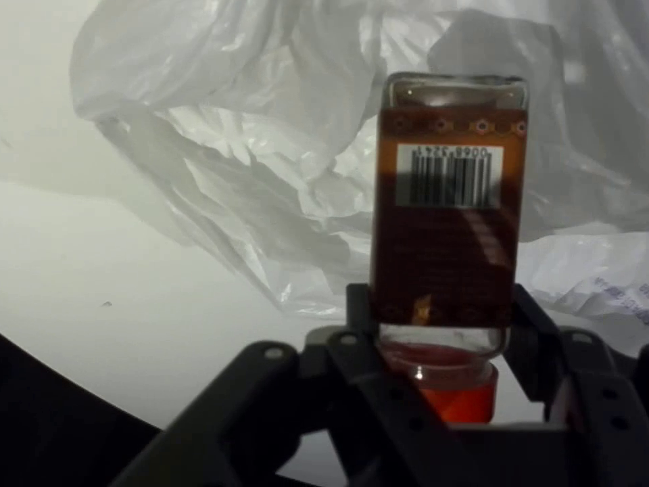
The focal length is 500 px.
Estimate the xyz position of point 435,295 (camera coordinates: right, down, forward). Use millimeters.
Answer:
(31, 15, 136)

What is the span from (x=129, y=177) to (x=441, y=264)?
0.285m

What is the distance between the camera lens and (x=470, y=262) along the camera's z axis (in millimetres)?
134

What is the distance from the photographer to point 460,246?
0.134 metres

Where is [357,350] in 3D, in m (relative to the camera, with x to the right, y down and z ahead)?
(0.008, 0.026, 0.121)

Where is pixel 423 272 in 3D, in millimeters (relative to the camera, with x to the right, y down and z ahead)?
(27, 8, 136)

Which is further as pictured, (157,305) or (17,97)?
(157,305)

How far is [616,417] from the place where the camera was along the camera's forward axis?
87 millimetres

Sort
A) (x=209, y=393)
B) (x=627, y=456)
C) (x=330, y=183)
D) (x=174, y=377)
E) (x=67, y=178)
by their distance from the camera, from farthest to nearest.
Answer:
(x=174, y=377) → (x=67, y=178) → (x=330, y=183) → (x=209, y=393) → (x=627, y=456)

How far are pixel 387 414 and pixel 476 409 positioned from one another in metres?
0.062

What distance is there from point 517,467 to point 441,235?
2.55 inches

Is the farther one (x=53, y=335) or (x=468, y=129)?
(x=53, y=335)

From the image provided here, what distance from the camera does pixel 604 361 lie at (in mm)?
112

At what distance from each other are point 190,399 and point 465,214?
53.7 cm

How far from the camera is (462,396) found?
13.8 cm

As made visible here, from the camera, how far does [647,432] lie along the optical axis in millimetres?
83

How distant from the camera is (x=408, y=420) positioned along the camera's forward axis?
0.289 feet

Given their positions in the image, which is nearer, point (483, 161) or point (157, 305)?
point (483, 161)

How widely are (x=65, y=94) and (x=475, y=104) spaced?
0.280 m

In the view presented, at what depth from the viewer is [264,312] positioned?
447 mm

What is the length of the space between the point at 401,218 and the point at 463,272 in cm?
2.3

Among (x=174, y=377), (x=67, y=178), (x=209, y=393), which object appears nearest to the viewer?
(x=209, y=393)

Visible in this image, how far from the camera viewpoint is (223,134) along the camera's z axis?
292mm
